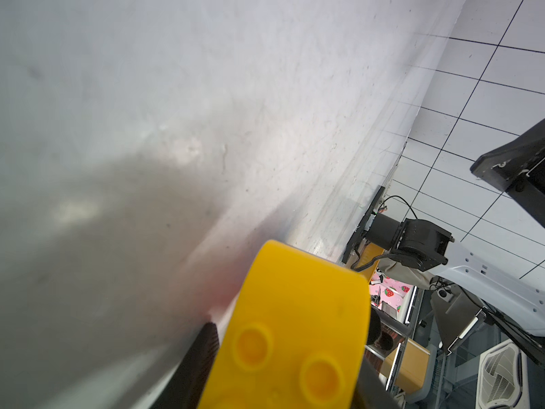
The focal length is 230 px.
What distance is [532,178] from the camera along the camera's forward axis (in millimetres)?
214

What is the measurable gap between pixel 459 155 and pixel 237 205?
2.409 feet

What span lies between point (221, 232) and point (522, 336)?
1.932 ft

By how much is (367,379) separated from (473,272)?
474 mm

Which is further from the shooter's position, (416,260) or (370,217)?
(370,217)

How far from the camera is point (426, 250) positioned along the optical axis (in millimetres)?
413

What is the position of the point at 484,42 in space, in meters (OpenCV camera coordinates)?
(0.440, -0.316, 0.466)

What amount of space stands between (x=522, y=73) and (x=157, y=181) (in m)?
0.716

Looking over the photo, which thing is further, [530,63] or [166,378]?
[530,63]

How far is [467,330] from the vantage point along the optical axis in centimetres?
65.9

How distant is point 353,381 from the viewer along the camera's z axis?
61mm

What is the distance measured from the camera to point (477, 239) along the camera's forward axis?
2.200 feet

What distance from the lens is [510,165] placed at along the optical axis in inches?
8.28

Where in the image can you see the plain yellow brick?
(293, 318)

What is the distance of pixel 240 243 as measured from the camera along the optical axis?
0.087 metres

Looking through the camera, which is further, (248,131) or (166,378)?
(166,378)

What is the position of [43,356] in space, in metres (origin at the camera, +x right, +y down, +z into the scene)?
(-0.042, 0.026, 0.044)

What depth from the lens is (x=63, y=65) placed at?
0.098 feet
